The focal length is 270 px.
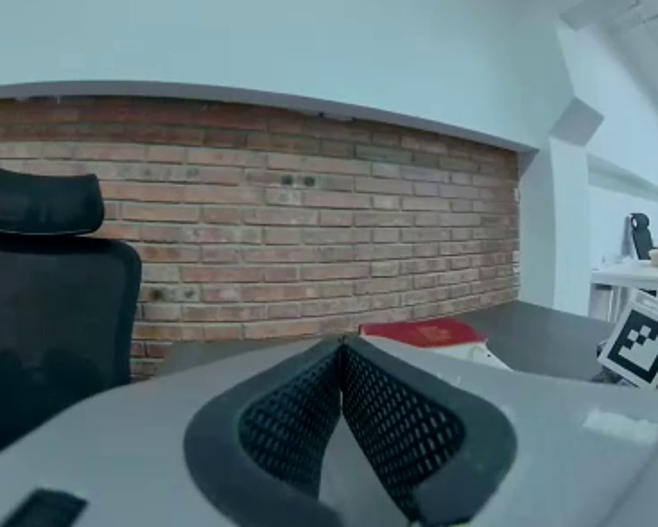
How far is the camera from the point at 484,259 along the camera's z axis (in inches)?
44.75

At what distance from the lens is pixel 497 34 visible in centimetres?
85.6

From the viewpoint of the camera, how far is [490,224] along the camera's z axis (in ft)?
3.689

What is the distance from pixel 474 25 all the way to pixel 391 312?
1.307m

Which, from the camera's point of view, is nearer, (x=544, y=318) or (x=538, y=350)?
(x=538, y=350)

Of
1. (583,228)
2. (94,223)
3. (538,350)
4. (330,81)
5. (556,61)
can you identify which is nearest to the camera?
(94,223)

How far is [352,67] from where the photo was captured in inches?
27.57

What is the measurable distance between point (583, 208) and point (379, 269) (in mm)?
1198

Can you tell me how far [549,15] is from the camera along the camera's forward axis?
732 millimetres

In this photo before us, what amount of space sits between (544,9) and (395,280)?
157.7 centimetres

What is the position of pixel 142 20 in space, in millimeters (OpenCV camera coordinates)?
(-568, -664, 499)

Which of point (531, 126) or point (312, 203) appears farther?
point (531, 126)

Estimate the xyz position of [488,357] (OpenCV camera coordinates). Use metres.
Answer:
(0.360, 0.232, 0.577)

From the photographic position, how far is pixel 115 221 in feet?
2.321

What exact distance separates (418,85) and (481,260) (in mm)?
804

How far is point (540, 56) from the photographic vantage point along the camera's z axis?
842 millimetres

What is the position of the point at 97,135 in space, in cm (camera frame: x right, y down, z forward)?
(-73.5, -35.6, 64.2)

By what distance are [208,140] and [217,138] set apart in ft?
0.094

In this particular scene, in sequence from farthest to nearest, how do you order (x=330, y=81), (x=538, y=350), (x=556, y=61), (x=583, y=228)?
(x=583, y=228) > (x=556, y=61) > (x=330, y=81) > (x=538, y=350)

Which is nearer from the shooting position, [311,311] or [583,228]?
[311,311]

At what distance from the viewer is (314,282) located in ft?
2.998

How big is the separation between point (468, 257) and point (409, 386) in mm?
1179

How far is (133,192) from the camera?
0.711m
